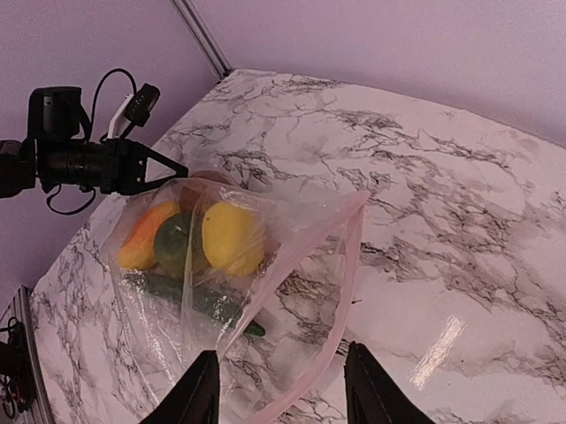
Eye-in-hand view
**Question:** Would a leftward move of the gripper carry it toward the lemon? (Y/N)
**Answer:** Y

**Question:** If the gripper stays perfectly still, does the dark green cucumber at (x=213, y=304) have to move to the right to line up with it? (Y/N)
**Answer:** Y

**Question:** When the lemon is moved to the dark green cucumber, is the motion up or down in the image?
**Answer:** down

